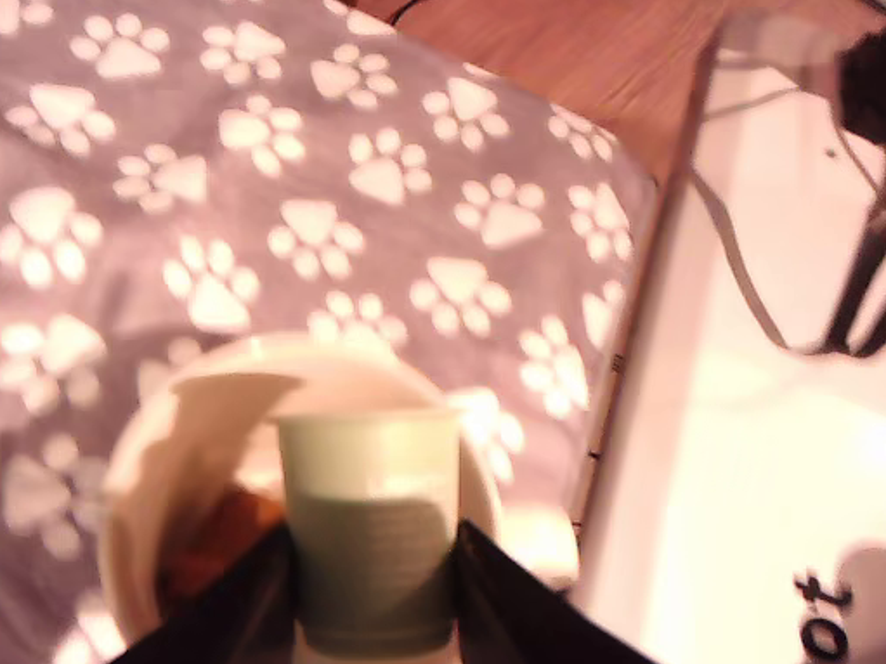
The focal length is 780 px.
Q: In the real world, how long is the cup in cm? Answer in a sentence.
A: That's around 3.6 centimetres.
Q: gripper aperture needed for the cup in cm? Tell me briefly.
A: 2.4 centimetres
